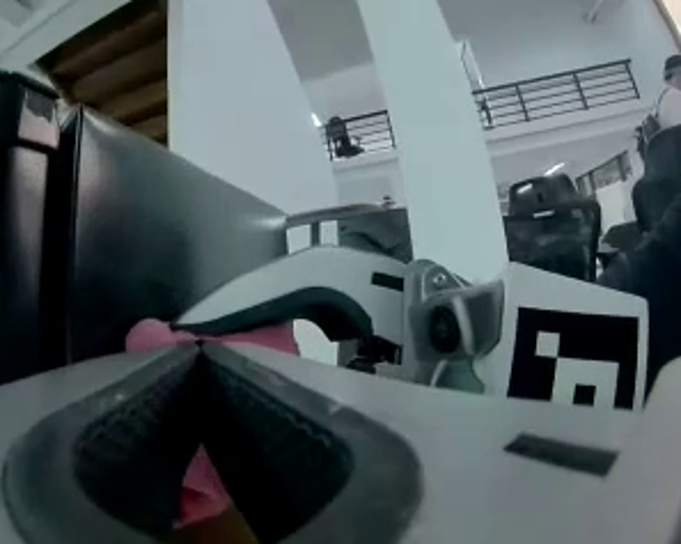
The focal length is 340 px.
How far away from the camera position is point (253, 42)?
2184 mm

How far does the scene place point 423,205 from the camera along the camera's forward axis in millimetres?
904

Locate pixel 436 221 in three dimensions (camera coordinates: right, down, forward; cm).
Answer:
(23.9, -11.7, 90.6)

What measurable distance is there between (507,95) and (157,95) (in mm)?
6435

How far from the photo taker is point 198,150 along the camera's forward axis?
4.400ft

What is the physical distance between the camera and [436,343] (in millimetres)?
169

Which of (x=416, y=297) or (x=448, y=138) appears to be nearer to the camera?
(x=416, y=297)

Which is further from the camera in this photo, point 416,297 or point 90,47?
point 90,47

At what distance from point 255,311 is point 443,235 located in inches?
31.77

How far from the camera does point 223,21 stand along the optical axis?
1668 millimetres

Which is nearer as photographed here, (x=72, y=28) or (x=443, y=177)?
(x=443, y=177)

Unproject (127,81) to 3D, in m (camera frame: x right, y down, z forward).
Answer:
(-1.540, -1.423, 1.993)

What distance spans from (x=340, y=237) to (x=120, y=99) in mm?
2162

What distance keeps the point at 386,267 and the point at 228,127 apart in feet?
5.781

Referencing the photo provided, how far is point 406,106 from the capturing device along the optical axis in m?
0.881

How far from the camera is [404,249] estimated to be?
4.492 feet

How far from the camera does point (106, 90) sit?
2.022m

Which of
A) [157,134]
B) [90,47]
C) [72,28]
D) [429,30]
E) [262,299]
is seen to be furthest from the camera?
[157,134]

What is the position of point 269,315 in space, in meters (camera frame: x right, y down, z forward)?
(-0.032, 0.021, 0.166)

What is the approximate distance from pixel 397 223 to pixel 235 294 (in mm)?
1246

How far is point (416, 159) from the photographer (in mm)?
893

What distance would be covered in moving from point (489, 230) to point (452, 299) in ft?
2.641

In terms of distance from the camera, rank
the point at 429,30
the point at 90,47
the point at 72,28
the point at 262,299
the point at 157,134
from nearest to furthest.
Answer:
the point at 262,299
the point at 429,30
the point at 72,28
the point at 90,47
the point at 157,134
